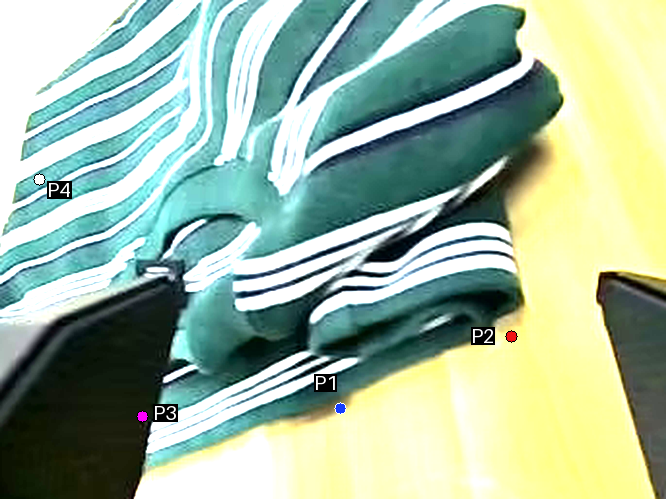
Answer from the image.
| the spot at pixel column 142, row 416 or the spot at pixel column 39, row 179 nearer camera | the spot at pixel column 142, row 416 |
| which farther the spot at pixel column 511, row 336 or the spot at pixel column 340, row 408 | the spot at pixel column 340, row 408 |
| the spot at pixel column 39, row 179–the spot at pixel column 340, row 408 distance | 9 inches |
